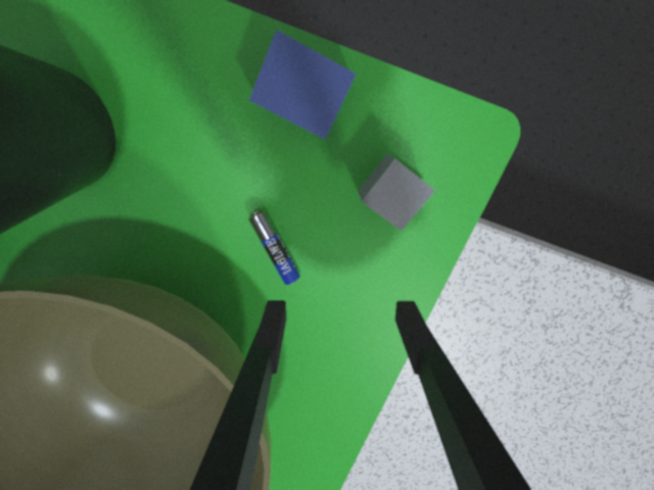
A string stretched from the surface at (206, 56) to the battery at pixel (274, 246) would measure 99 millimetres.
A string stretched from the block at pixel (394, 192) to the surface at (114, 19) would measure 155 millimetres.
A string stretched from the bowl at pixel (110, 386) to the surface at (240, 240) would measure 139 millimetres.
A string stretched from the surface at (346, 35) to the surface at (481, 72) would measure 350 millimetres.
